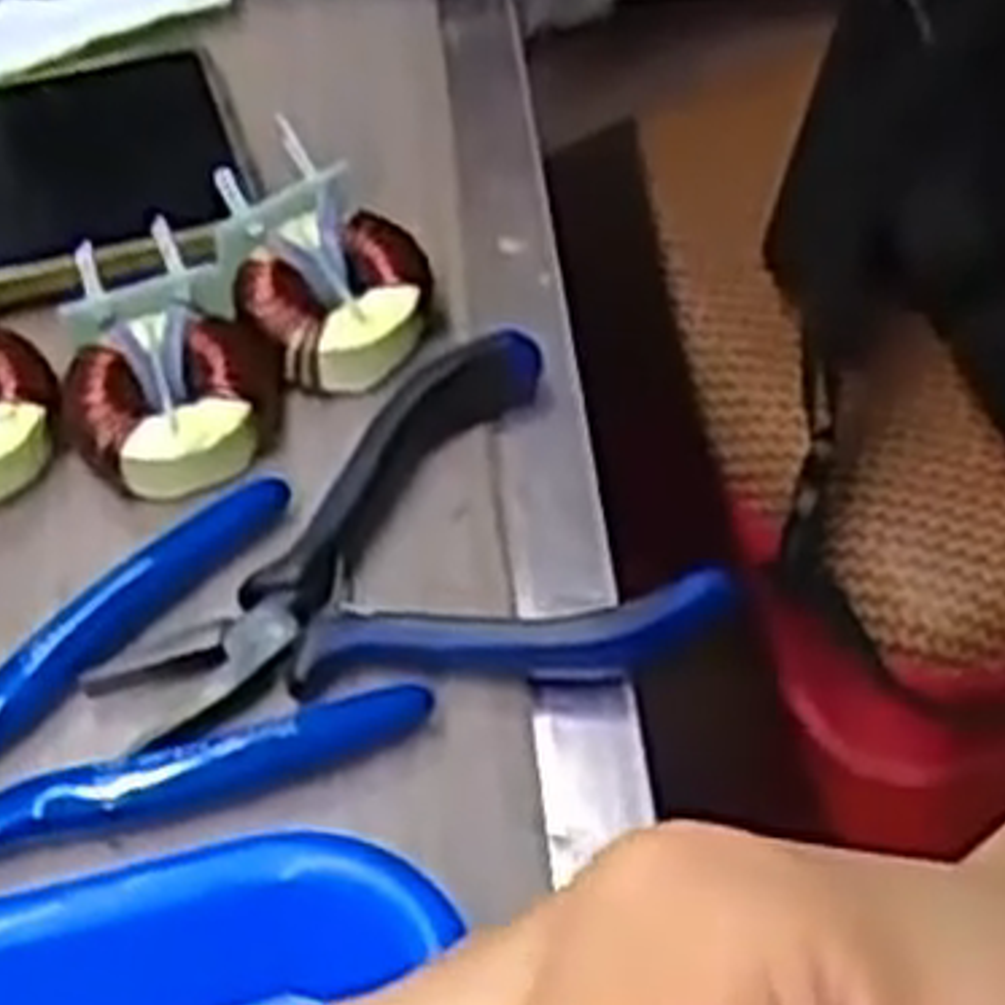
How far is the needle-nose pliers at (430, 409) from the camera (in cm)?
39.4
